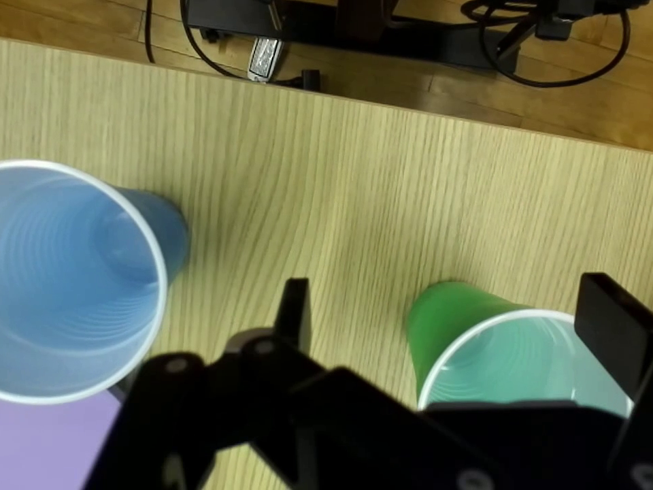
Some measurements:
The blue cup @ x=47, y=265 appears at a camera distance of 26.1 cm.
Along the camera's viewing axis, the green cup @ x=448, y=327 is 22.0 cm out.
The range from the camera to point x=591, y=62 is 108.2 cm.
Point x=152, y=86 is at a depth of 29.3 cm.
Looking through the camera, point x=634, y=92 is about 108.9 cm away.
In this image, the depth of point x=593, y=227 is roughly 30.9 cm.
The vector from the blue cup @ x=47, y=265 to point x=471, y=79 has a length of 100.0 cm.
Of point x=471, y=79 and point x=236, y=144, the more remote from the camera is point x=471, y=79.
